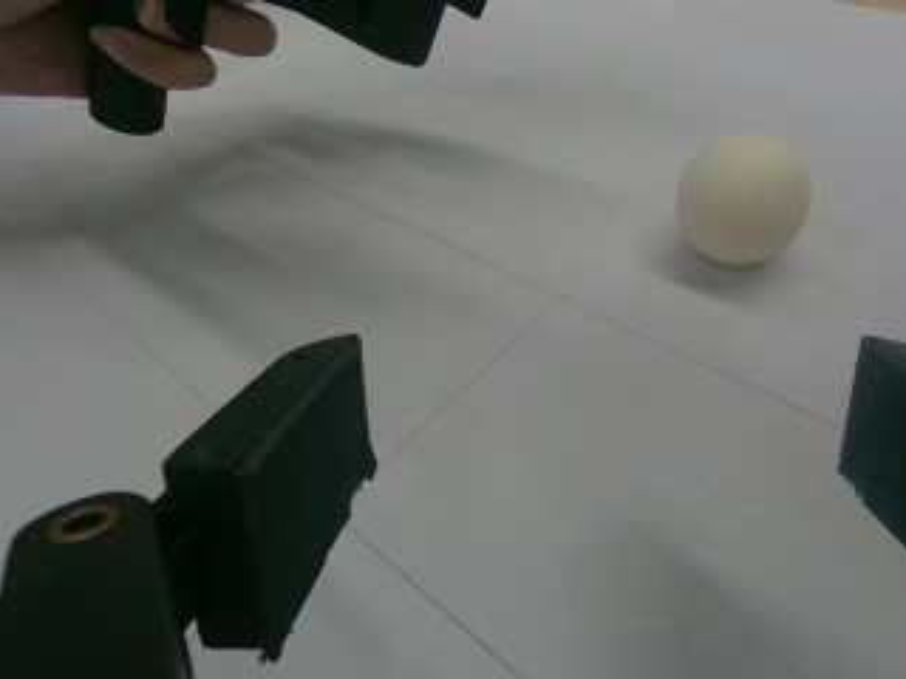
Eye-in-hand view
[INFO] the ball @ column 743, row 199 real width: 3.8 centimetres
[INFO] depth of the ball @ column 743, row 199: 17.5 centimetres
